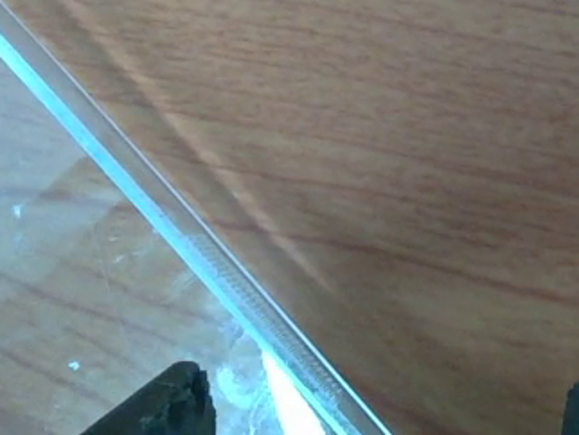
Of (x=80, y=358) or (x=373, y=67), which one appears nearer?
(x=373, y=67)

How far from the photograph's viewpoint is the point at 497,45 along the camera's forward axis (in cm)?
10.2

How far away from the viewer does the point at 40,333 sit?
0.13 m

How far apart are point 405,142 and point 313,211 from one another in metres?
0.02

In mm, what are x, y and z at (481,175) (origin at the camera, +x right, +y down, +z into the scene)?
(29, -6, 104)

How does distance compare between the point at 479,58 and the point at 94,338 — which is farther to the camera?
the point at 94,338

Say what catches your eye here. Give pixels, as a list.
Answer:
- clear cover (42, 266)

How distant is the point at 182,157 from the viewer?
120 mm

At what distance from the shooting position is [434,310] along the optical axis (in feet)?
0.35

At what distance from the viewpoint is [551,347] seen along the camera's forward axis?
10.1cm

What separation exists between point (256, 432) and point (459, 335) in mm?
37

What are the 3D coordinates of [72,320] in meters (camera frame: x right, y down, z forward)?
(-0.037, 0.018, 0.129)

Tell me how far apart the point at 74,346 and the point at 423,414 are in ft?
0.20

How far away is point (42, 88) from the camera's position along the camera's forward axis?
0.414 feet

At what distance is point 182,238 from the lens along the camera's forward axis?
0.12 meters

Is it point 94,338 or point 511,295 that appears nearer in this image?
point 511,295

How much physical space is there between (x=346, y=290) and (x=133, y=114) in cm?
4.7

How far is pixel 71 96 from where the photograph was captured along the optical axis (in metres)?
0.13
